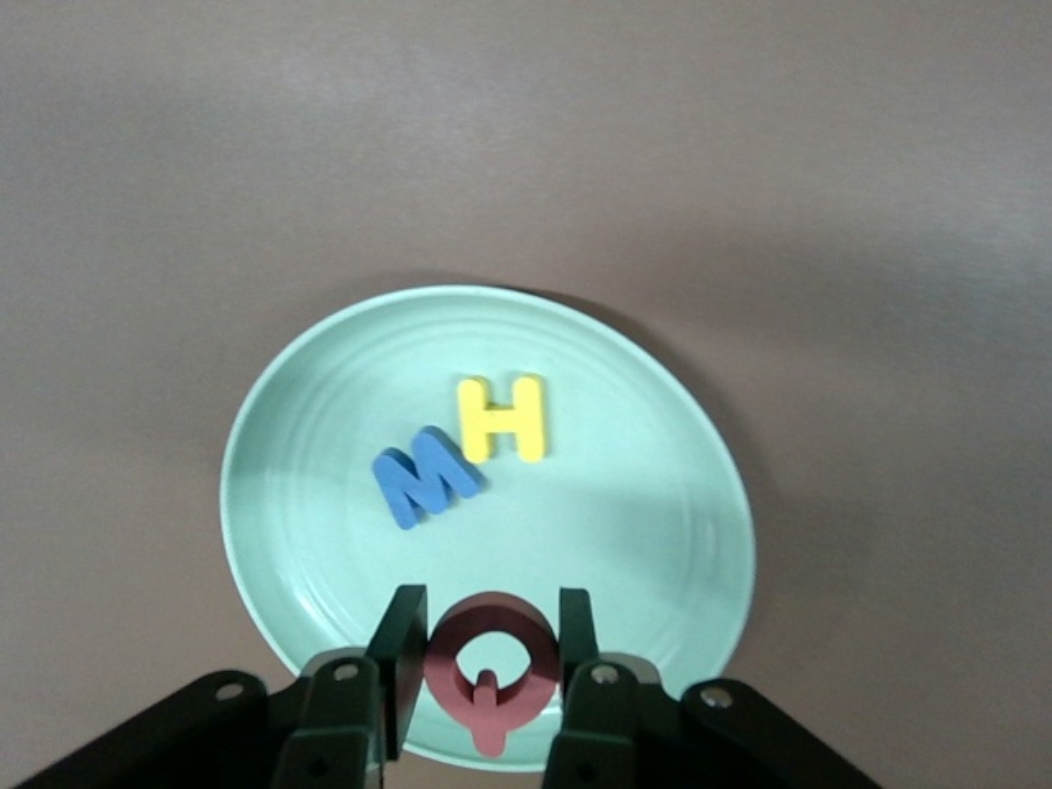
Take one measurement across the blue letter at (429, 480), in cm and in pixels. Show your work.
Real size: about 2.9 cm
Edges: (411, 444), (445, 510)
Size in pixels = sqrt((445 - 411)^2 + (510 - 444)^2) = 74 px
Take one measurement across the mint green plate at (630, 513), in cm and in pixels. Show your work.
Real size: about 18.9 cm
Edges: (222, 468), (745, 500)
Size in pixels = sqrt((745 - 222)^2 + (500 - 468)^2) = 524 px
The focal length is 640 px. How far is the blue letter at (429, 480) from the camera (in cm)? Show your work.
Distance = focal length * real size / size in pixels = 640 * 2.9 / 74 = 25.1 cm
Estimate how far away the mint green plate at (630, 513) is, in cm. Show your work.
Distance = focal length * real size / size in pixels = 640 * 18.9 / 524 = 23.1 cm
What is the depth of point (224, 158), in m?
0.230
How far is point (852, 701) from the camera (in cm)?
25.8
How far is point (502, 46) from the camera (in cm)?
20.5
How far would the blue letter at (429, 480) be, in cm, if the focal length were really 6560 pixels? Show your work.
Distance = focal length * real size / size in pixels = 6560 * 2.9 / 74 = 257.1 cm
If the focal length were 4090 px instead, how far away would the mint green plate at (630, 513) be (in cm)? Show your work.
Distance = focal length * real size / size in pixels = 4090 * 18.9 / 524 = 147.5 cm
